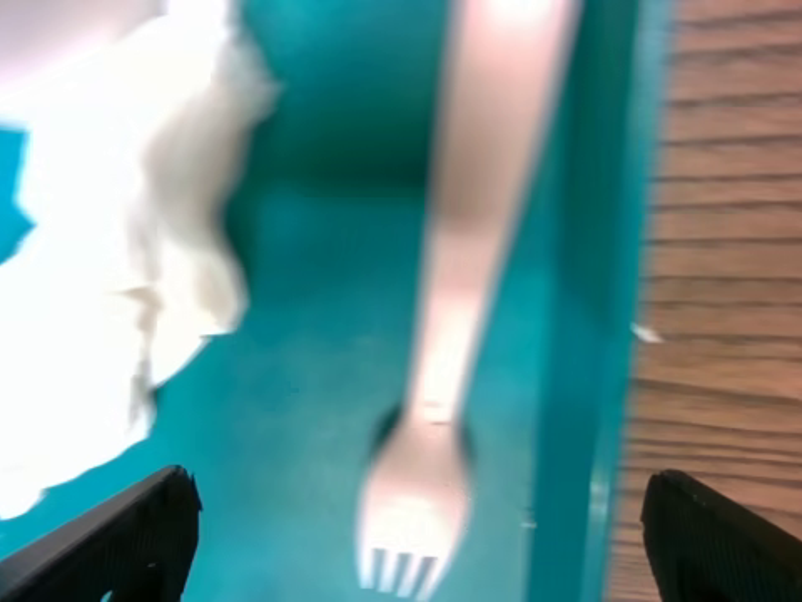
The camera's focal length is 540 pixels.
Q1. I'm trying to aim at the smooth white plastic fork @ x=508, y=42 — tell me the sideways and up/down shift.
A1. 1.7 centimetres to the right, 7.3 centimetres up.

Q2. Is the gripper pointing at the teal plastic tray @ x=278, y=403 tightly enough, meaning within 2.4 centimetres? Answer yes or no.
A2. No.

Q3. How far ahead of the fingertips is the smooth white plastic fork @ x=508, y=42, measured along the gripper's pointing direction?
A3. 4.4 centimetres.

